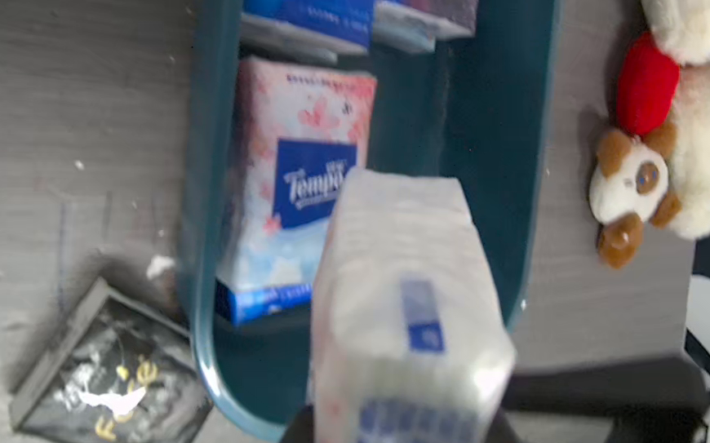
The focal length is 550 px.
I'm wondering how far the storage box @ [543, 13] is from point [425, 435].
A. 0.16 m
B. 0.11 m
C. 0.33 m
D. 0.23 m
D. 0.23 m

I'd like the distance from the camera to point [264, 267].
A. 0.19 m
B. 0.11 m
A. 0.19 m

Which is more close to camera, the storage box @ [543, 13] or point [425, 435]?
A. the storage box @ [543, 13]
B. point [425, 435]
B. point [425, 435]

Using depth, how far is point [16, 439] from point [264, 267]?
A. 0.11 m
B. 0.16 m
A. 0.11 m

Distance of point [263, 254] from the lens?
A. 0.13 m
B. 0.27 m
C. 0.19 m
C. 0.19 m

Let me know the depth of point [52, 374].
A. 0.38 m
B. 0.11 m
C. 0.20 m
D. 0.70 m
C. 0.20 m

